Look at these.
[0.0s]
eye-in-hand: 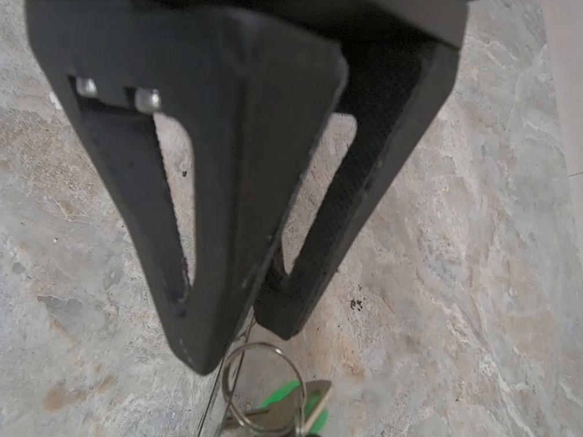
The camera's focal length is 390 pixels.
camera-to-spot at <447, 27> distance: 78 millimeters
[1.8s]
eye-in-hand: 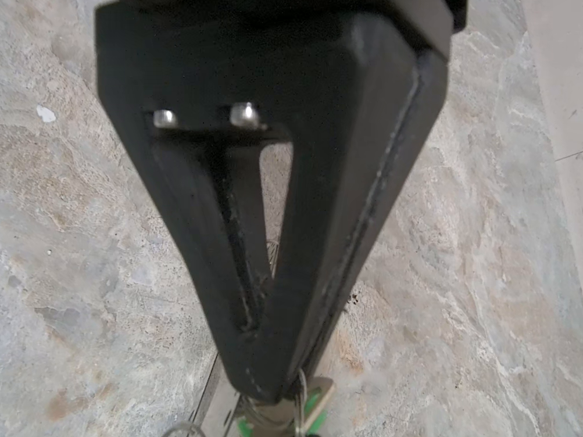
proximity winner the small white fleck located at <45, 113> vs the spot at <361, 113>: the spot at <361, 113>
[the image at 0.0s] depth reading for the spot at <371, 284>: 297 millimeters
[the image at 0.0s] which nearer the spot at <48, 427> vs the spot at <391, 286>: the spot at <48, 427>
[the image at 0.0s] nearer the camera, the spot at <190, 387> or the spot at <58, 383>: the spot at <58, 383>
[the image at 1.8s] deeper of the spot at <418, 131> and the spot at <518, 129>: the spot at <518, 129>
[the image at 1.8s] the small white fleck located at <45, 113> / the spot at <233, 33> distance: 185 millimeters
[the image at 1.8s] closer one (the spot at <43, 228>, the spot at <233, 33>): the spot at <233, 33>
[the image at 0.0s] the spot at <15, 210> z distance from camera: 186 millimeters
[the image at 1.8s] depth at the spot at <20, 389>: 175 millimeters
